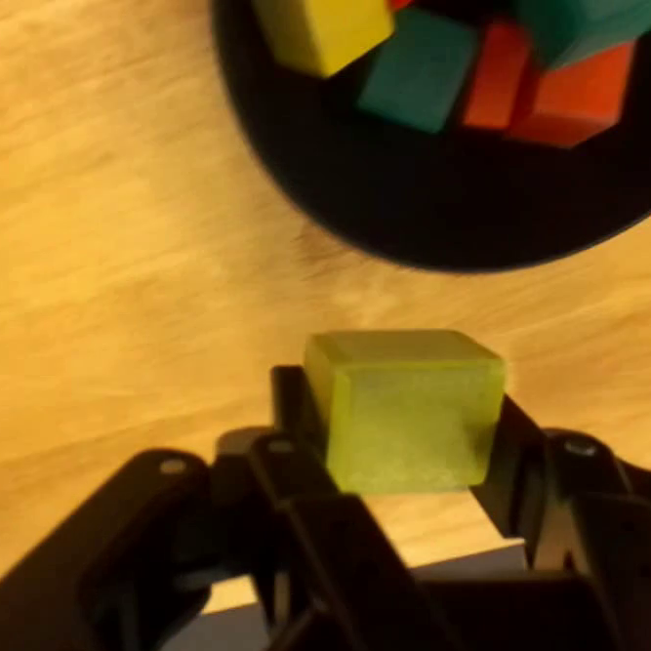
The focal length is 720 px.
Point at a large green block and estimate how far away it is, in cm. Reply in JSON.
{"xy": [559, 40], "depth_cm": 20.6}
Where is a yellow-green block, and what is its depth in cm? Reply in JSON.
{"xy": [321, 32], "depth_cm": 21.5}
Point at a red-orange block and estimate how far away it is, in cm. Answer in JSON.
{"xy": [568, 105], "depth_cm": 22.6}
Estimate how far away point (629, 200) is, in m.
0.24
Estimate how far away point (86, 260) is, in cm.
30.8
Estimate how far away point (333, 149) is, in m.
0.26
